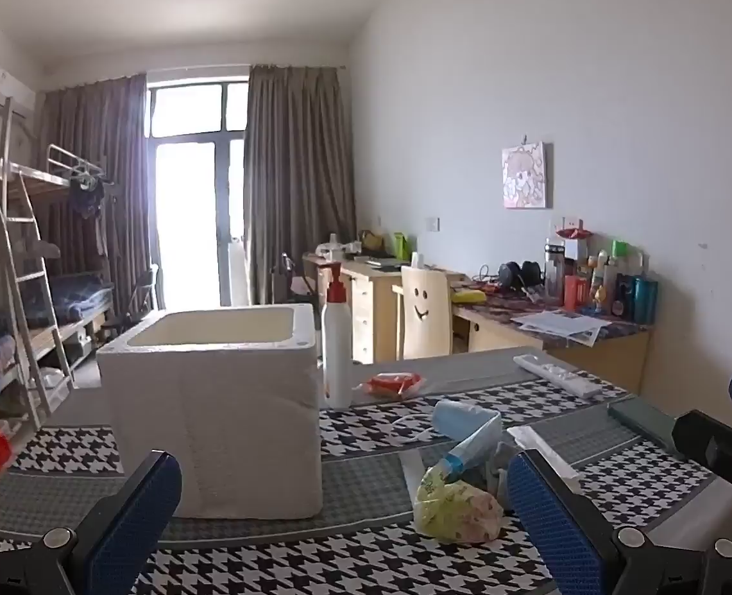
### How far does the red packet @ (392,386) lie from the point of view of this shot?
Seen from the camera, the red packet @ (392,386) lies at a depth of 22.3 in.

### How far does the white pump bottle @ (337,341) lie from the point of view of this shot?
Seen from the camera, the white pump bottle @ (337,341) lies at a depth of 20.2 in.

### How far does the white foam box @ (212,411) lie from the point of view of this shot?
Seen from the camera, the white foam box @ (212,411) lies at a depth of 10.8 in.

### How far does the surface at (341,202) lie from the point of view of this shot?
Seen from the camera, the surface at (341,202) lies at a depth of 158.4 in.

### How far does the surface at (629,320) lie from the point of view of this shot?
Seen from the camera, the surface at (629,320) lies at a depth of 43.7 in.

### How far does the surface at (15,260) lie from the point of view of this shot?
Seen from the camera, the surface at (15,260) lies at a depth of 58.9 in.

